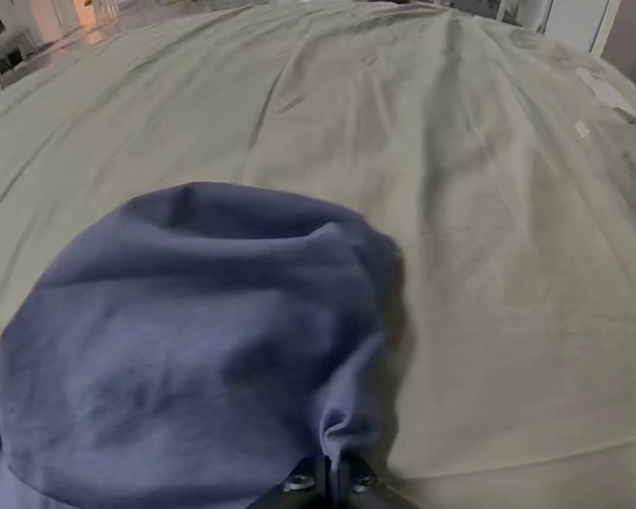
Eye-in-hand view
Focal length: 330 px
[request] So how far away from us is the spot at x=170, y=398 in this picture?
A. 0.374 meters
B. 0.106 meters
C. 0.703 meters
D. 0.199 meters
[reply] B. 0.106 meters
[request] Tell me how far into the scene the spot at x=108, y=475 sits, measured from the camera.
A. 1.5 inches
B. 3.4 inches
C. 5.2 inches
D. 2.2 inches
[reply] B. 3.4 inches
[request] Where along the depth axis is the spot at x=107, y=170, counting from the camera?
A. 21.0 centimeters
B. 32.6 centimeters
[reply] A. 21.0 centimeters
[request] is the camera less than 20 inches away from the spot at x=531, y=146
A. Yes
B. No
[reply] A. Yes
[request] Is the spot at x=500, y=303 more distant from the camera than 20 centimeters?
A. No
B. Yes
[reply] A. No
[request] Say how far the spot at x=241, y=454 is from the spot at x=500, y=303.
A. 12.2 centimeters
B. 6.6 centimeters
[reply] A. 12.2 centimeters
